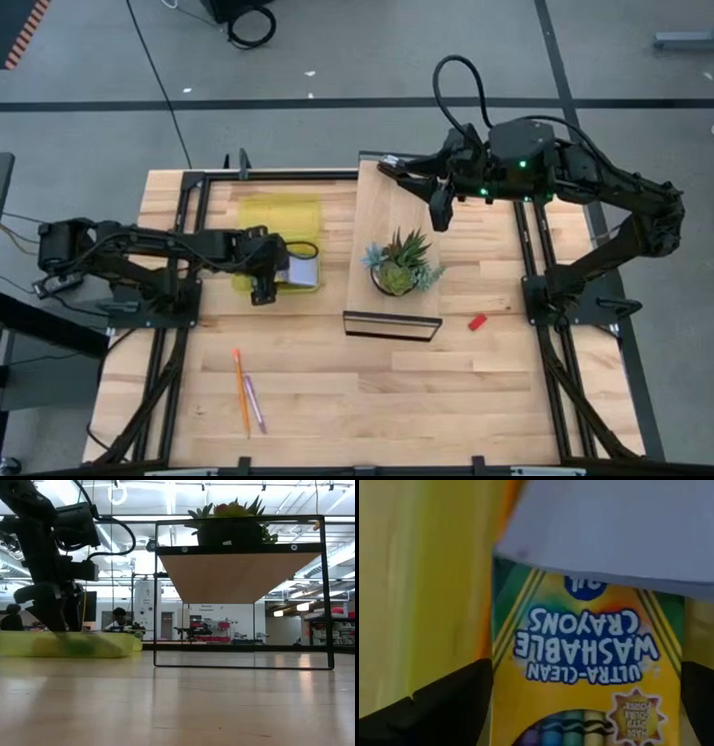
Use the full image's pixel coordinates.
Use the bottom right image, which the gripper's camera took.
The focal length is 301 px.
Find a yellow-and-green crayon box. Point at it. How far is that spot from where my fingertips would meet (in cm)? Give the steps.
Where the fingertips would meet: at (592, 677), depth ~ 11.0 cm
Yellow-and-green crayon box: at (585, 686), depth ~ 10.5 cm
Ahead = object depth - fingertip depth = 10.5 - 11.0 = -0.5 cm
Right of the fingertips ~ -0.3 cm
Down from the fingertips ~ 0.2 cm
Straight-line distance = sqrt(ahead**2 + right**2 + down**2) = sqrt((-0.5)**2 + (-0.3)**2 + 0.2**2) = 0.6 cm
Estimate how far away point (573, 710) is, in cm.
10.3
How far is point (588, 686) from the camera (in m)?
0.105
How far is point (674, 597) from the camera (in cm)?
10.9
